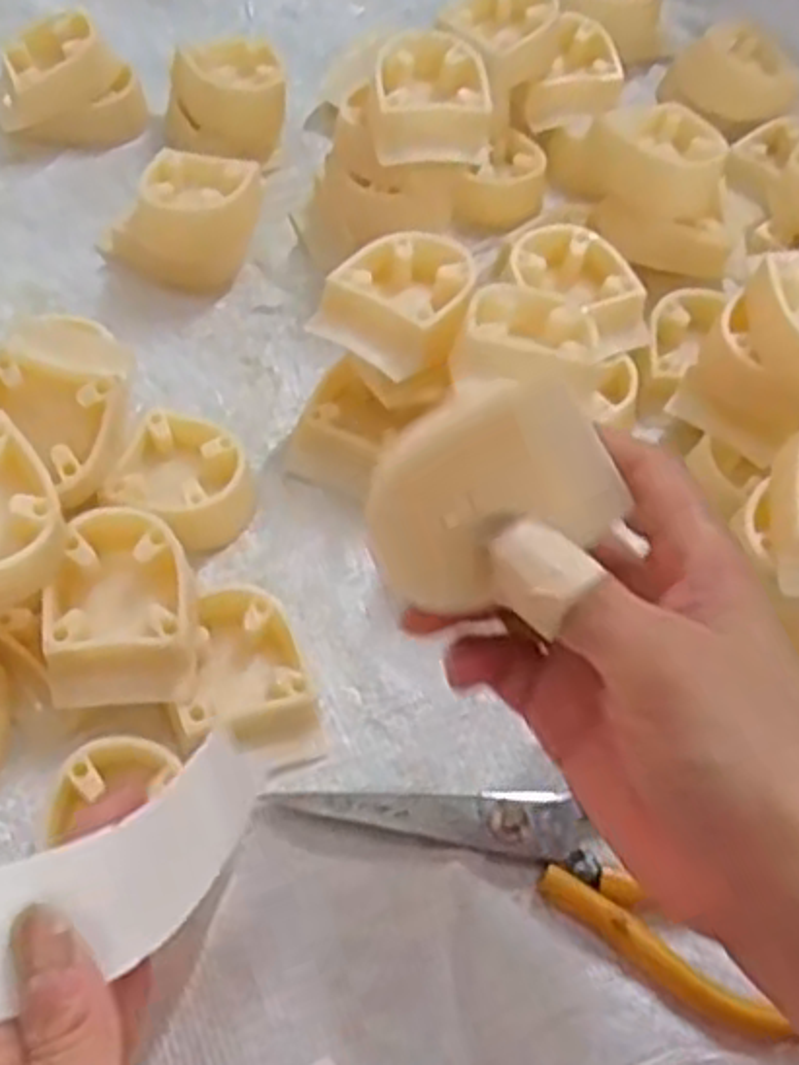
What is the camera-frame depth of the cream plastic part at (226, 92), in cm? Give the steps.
Opposite edges: (228, 37), (228, 157)
Physical size across the view: about 5.6 cm
Apparent size = 157 - 37 = 120 px
Focal length: about 1110 px
Depth = focal length * physical size / apparent size = 1110 * 5.6 / 120 = 51.8 cm
